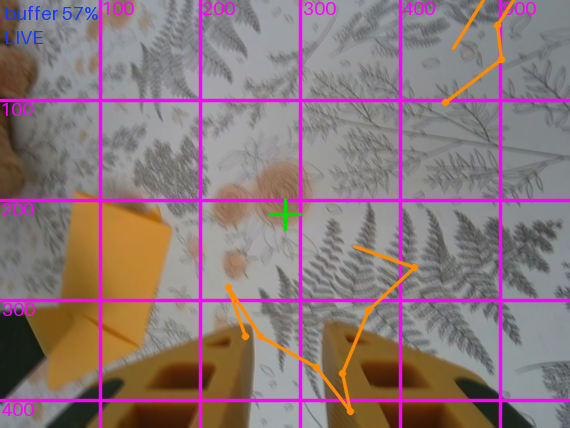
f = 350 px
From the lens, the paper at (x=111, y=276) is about 28.2 centimeters away.
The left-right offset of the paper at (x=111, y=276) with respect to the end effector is 14.1 centimeters to the left.
